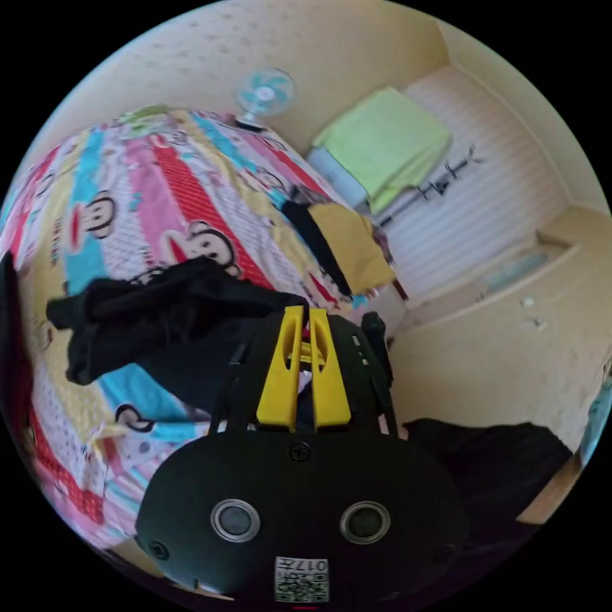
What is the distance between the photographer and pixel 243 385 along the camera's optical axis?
0.071 m

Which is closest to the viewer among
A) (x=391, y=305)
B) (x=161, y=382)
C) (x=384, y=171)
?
(x=161, y=382)

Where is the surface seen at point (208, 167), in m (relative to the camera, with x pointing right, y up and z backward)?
(-0.342, 0.494, -0.442)

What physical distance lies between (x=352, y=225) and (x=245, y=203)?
0.344 m

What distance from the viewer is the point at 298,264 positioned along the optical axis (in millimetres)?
508

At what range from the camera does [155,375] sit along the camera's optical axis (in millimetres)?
207

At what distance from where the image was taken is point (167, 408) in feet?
0.683

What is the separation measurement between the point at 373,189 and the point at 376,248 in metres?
1.220

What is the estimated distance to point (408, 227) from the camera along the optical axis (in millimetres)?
1689

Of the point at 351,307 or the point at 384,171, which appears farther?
the point at 384,171

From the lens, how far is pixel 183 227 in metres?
0.341

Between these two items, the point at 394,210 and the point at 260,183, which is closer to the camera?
the point at 260,183

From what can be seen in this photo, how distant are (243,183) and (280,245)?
0.292m

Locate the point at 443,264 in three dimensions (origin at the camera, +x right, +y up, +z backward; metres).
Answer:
(1.548, 0.538, -1.671)

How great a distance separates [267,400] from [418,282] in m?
2.404

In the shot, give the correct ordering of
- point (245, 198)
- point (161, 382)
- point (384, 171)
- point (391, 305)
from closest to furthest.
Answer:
point (161, 382) → point (245, 198) → point (384, 171) → point (391, 305)

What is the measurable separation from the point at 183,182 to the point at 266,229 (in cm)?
30.5

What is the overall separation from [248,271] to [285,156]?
2.735 ft

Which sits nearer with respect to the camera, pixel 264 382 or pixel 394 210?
pixel 264 382

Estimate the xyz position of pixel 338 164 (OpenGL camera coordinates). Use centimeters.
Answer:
(30.0, 142.0, -137.3)

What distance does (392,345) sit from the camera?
4.993 ft

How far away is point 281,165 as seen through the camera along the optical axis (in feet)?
2.278

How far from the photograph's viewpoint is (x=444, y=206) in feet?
4.349
